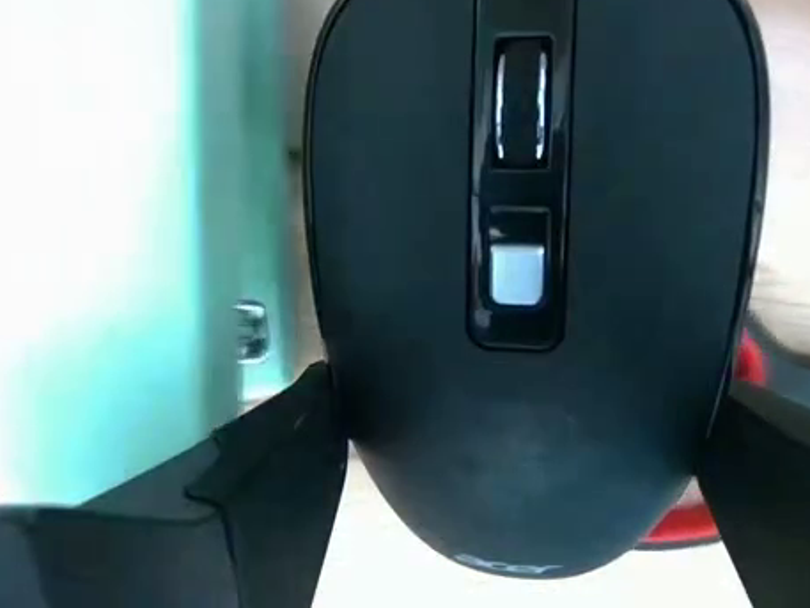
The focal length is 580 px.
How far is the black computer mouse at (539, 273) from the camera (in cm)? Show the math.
Physical size ≈ 6.3 cm
Edges: (312, 273), (750, 273)
Size in the image = 750 - 312 = 438 px
Distance from the camera = focal length · physical size / size in the image = 580 · 6.3 / 438 = 8.3 cm
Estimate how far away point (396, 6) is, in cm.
7.4
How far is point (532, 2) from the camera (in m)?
0.070
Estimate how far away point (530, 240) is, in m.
0.077
